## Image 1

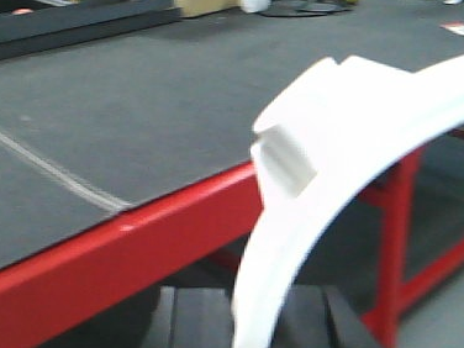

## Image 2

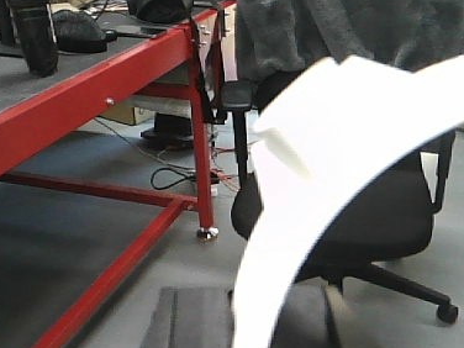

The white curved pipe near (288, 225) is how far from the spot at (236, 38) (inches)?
69.3 inches
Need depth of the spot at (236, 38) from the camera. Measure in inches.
71.1 inches
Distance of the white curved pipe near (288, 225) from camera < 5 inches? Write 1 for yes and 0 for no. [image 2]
1
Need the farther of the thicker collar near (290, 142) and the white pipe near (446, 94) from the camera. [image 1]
the thicker collar
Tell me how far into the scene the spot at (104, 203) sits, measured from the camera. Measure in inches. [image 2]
101.3 inches
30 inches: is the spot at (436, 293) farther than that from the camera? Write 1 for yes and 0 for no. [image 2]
1
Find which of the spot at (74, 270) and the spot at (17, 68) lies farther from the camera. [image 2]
the spot at (74, 270)
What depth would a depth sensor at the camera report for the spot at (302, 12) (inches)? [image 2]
67.4 inches
